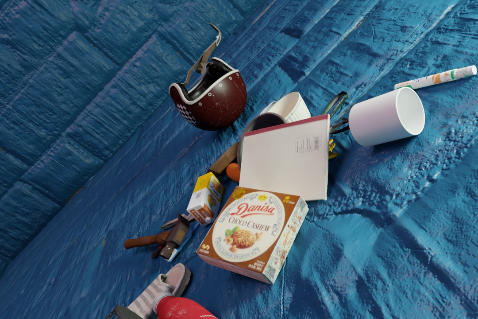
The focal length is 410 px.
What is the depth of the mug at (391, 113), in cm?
64.7
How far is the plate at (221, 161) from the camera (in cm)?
103.6
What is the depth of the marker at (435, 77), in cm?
66.8
